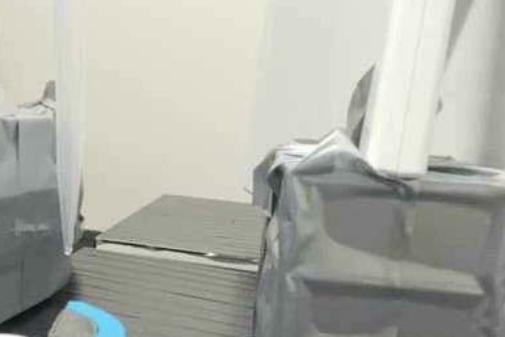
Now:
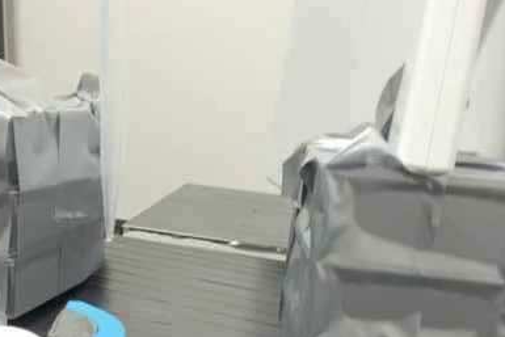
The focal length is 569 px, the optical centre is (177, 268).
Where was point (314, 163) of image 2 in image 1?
[281, 168]
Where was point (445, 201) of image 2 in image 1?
[418, 207]
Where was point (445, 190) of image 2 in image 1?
[417, 196]
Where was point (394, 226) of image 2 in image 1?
[365, 234]
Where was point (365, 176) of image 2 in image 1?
[333, 182]
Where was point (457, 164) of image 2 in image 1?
[429, 168]
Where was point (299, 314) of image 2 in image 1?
[270, 329]
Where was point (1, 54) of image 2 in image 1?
out of view
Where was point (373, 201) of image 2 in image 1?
[343, 208]
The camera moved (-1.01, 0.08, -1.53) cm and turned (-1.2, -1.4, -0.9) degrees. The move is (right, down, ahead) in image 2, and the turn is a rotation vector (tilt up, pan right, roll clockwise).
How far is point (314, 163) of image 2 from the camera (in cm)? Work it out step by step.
Match in image 1: (281, 168)
Lens distortion: small
Without the rotation = (281, 168) rotated by (1.2, 1.4, 0.9) degrees = (298, 157)
Parallax in x = 298 - 314 = -16 px
Pixels from centre = 298 - 177 = 121 px
Depth = (focal length * move right - pixels from centre * move ahead) / parallax = (569 * (-1.01) - 121 * (-1.53)) / (-16) = (-574.69 - (-185.13)) / (-16) = -389.56 / (-16) = 24.3 cm
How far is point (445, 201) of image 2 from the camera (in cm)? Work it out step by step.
Match in image 1: (418, 207)
Lens distortion: small
Without the rotation = (418, 207) rotated by (1.2, 1.4, 0.9) degrees = (436, 198)
Parallax in x = 436 - 445 = -9 px, too small to triangulate
Depth by eye ≈ 21.7 cm
